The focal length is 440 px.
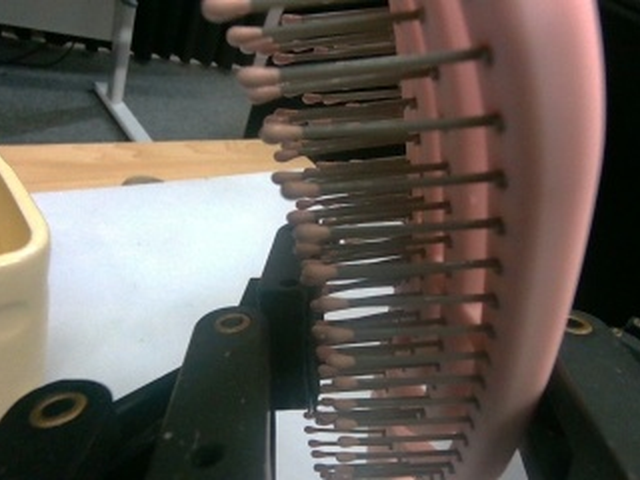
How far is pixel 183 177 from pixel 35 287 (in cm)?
30.8

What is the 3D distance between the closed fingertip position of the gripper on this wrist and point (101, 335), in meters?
0.22

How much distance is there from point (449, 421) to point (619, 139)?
0.96 metres

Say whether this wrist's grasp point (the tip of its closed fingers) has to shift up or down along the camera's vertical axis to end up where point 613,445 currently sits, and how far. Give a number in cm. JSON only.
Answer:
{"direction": "down", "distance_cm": 1.7}

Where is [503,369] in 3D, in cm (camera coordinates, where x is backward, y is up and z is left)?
(-6.4, -1.9, -2.7)

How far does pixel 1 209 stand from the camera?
0.630ft

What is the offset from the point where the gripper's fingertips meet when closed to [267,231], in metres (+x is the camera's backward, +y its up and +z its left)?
(-0.299, 0.016, 0.063)

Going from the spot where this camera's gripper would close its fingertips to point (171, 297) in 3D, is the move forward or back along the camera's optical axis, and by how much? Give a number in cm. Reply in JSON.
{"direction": "forward", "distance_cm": 19.6}

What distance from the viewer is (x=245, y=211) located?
1.390 ft

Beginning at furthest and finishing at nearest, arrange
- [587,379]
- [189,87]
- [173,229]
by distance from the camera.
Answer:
[189,87], [173,229], [587,379]

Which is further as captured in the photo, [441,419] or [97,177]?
[97,177]

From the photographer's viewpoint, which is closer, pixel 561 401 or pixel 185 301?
pixel 561 401

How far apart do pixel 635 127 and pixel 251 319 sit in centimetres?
97.1

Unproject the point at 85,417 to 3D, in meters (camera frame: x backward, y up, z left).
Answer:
(-0.057, -0.023, 0.030)

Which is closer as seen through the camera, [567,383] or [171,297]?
[567,383]

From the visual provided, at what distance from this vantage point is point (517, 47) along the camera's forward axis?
4.5 cm

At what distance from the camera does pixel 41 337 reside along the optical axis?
18.9 centimetres

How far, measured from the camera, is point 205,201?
41.2 centimetres

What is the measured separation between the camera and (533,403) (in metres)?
0.07

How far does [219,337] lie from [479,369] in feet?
0.14

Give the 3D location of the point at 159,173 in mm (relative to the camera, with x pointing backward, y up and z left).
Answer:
(-452, 69, 165)

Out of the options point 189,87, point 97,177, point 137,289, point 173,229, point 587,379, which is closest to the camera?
point 587,379

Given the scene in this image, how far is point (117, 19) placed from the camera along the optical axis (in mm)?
1480

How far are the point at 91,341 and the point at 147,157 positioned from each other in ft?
0.84

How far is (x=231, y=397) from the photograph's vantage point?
0.193 ft

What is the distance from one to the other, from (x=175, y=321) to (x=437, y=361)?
25.6cm

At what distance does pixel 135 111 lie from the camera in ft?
5.64
